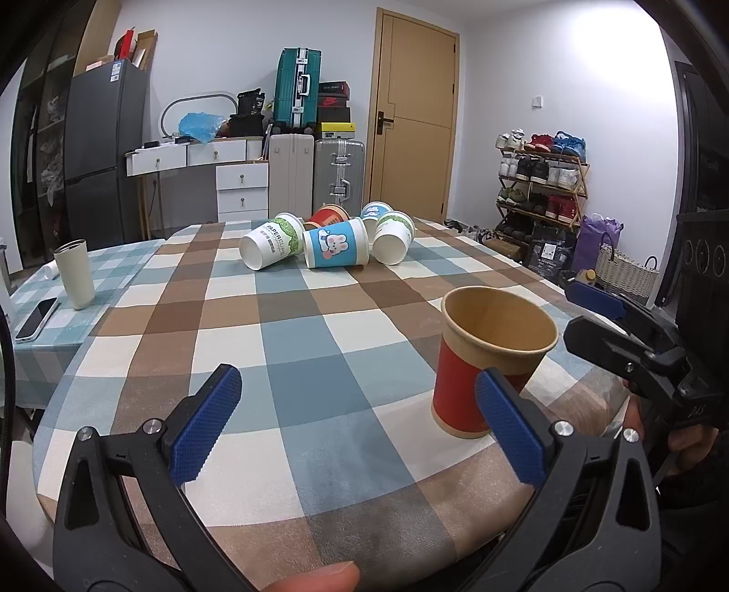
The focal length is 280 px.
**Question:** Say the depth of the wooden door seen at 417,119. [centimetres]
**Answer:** 232.0 centimetres

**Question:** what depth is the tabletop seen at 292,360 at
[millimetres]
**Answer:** 226 millimetres

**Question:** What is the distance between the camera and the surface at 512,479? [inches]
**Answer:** 4.9 inches

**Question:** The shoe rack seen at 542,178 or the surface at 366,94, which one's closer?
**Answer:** the shoe rack seen at 542,178

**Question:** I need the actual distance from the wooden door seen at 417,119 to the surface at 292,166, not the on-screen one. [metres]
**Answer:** 1.441 metres

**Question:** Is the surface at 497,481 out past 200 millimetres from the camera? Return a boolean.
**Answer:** false

